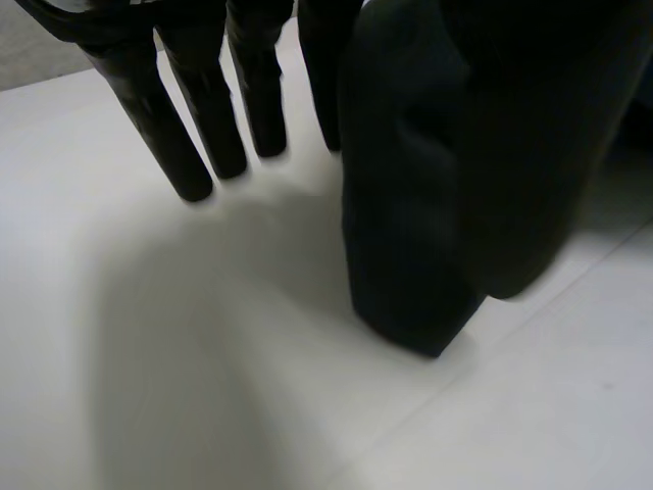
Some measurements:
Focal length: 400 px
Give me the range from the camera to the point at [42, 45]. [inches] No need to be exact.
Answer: I'd estimate 18 in.
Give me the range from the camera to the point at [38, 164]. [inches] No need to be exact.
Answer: I'd estimate 14 in.
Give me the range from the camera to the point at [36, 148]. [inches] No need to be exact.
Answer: I'd estimate 14 in.
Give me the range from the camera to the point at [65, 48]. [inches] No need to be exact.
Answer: I'd estimate 18 in.
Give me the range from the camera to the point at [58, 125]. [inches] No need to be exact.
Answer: I'd estimate 15 in.
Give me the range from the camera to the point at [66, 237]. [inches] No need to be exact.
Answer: I'd estimate 12 in.
